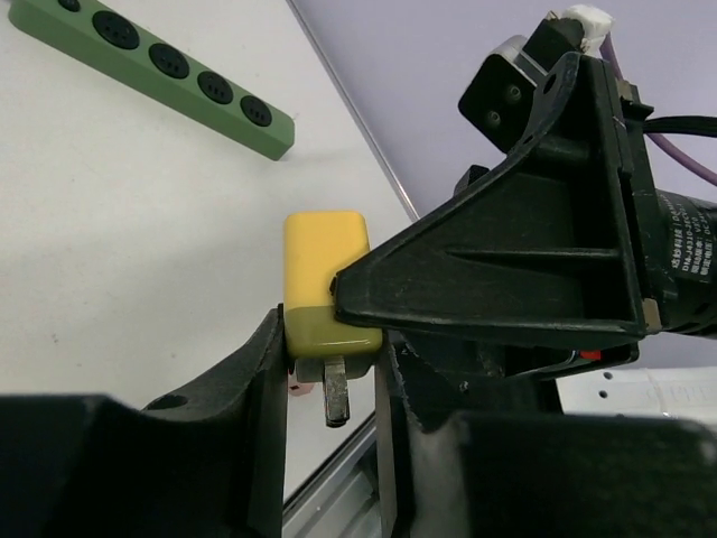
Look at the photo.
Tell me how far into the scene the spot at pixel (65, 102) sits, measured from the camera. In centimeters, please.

33.9 centimeters

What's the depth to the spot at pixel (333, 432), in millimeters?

391 millimeters

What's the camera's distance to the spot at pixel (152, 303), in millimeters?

324 millimeters

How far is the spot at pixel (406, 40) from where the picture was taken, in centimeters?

63.7 centimeters

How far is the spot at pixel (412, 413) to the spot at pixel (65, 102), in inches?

15.4 inches

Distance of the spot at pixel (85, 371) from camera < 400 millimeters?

Yep

